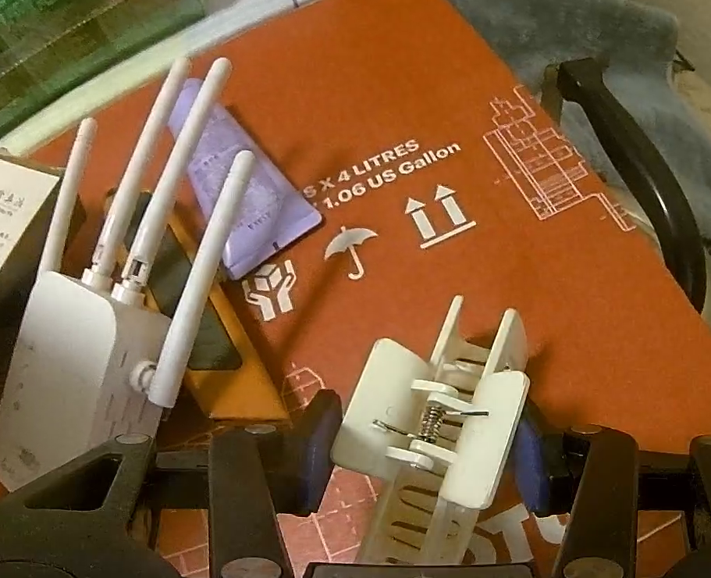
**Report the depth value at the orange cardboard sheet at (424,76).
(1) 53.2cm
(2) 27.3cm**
(2)

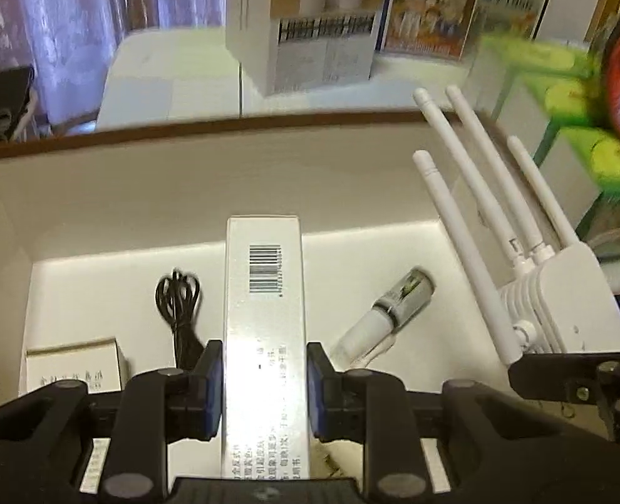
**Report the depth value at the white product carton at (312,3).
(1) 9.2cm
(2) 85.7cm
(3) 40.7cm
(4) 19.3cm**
(3)

